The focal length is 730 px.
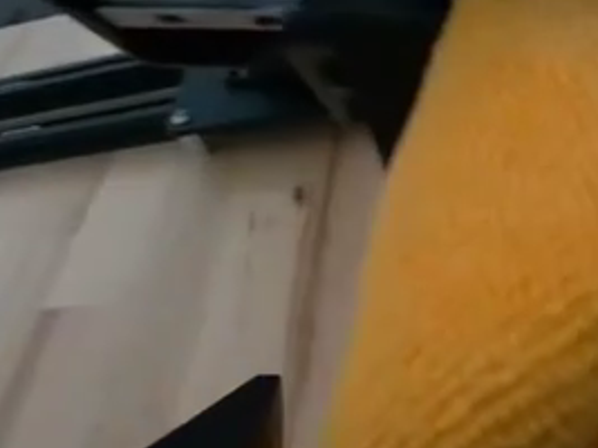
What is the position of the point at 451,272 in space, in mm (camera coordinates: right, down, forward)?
(15, 5, 71)

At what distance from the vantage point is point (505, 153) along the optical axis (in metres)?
0.077

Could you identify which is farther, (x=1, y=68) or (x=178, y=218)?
(x=1, y=68)

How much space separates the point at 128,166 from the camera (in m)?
0.426

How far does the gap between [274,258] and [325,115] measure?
0.297 ft

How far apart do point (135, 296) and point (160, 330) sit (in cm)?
2.9

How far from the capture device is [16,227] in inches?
16.67

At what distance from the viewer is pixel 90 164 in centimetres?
44.1

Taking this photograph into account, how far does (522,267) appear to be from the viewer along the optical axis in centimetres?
6.7

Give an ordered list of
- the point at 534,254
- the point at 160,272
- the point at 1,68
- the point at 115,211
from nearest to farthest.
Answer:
the point at 534,254, the point at 160,272, the point at 115,211, the point at 1,68

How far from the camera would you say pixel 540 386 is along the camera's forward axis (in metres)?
0.062

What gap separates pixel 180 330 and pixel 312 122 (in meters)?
0.136

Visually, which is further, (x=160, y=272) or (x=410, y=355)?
(x=160, y=272)

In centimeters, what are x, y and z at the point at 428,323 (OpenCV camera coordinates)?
(1.3, 1.0, 7.0)

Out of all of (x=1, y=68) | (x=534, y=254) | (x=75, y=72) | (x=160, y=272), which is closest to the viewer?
(x=534, y=254)

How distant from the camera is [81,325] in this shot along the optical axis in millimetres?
348

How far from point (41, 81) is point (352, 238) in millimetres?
264

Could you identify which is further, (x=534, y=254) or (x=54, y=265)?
(x=54, y=265)

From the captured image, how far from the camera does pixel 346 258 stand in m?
0.318

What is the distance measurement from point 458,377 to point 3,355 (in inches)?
12.96

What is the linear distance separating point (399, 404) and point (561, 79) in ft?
0.133

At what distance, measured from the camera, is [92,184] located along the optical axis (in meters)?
0.425

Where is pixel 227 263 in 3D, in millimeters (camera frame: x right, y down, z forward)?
(-32, 19, 342)
